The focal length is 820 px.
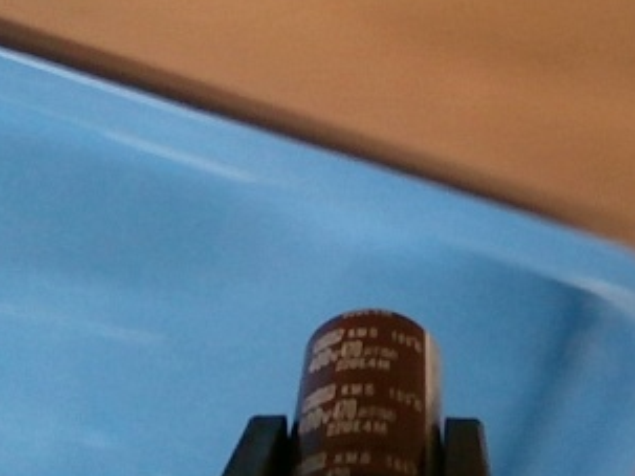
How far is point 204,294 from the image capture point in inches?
10.54

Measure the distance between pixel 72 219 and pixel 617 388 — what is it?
0.178 meters

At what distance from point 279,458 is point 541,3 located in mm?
144

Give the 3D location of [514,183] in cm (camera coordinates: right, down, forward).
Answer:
(6.0, -1.7, 24.2)

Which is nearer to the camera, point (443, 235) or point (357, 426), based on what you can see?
point (357, 426)

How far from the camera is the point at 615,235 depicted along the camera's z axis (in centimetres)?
24.5

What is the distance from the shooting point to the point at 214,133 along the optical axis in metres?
0.214

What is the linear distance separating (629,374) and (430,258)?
0.070 meters

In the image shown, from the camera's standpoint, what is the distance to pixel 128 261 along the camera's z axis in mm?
266

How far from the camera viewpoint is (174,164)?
0.252 metres

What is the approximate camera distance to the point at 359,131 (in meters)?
0.242

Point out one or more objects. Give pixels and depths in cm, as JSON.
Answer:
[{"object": "capacitor", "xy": [361, 435], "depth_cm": 14.2}]

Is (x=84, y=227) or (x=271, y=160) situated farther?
(x=84, y=227)

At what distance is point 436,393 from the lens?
16.3 cm

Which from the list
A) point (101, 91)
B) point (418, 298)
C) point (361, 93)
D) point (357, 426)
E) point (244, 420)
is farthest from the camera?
point (244, 420)

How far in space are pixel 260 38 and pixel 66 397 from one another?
0.140 metres

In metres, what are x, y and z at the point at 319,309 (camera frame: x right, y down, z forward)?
(0.001, 0.023, 0.265)

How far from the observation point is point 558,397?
26.4 centimetres
